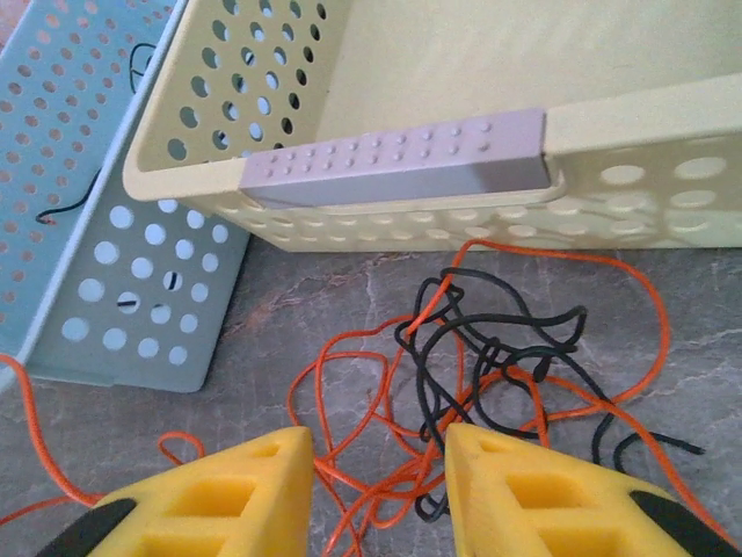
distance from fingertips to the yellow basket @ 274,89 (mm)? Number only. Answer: 179
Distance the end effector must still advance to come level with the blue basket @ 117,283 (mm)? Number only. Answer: 86
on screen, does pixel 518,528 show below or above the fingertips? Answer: below
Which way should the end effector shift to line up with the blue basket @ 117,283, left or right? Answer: left
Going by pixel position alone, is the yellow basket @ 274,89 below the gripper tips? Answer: no
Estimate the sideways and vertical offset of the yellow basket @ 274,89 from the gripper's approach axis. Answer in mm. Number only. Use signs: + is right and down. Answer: [-49, -58]
